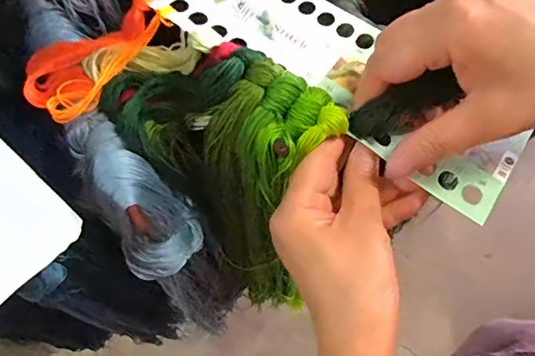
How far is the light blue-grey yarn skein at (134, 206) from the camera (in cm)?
33.6
